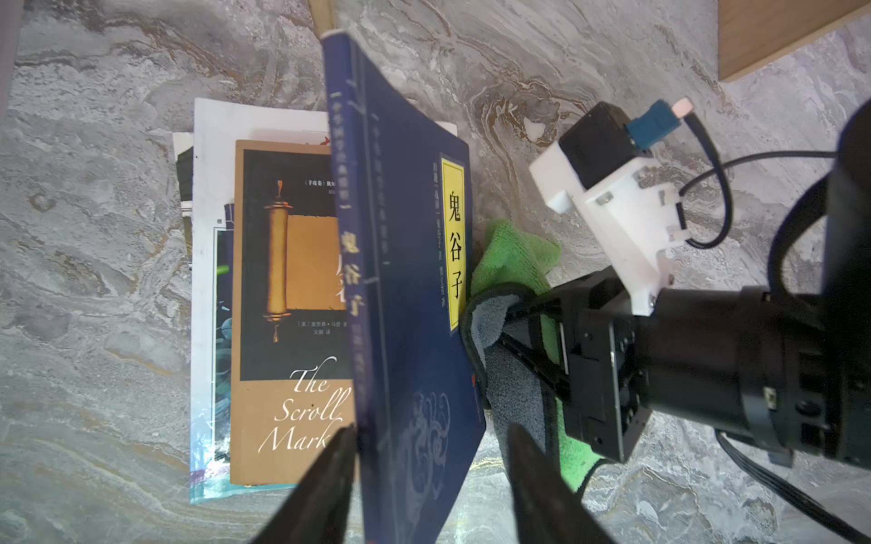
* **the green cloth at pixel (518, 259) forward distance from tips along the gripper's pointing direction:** 12.2 cm.
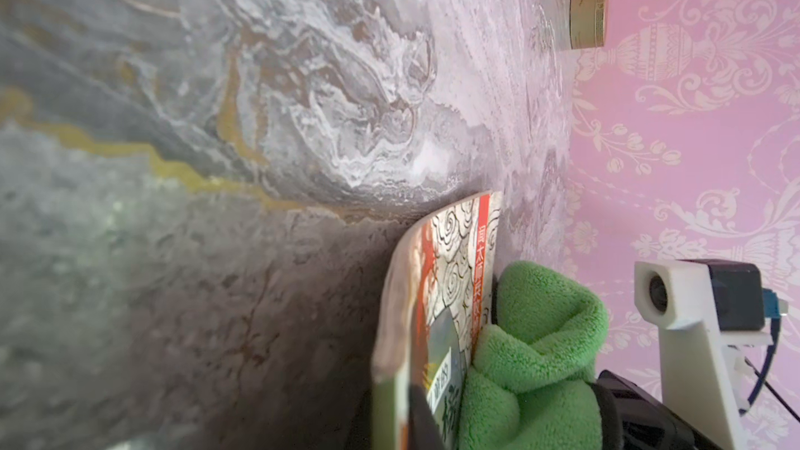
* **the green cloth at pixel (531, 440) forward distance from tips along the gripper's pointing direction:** 3.5 cm.
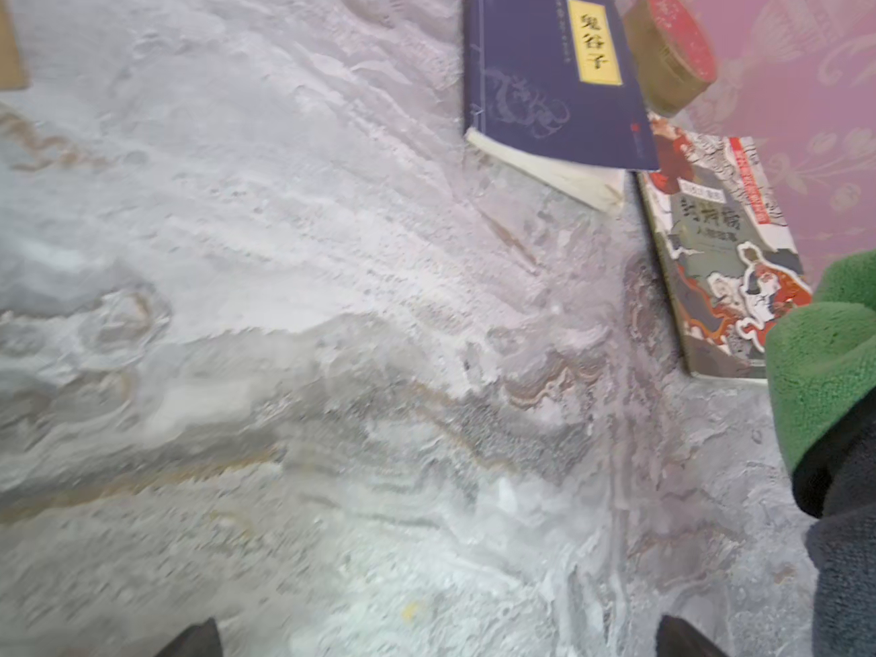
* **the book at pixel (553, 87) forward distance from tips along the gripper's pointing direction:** 30.2 cm.
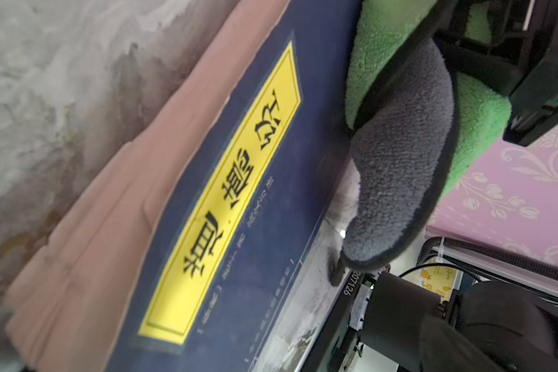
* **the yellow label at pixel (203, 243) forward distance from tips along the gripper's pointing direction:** 1.8 cm.
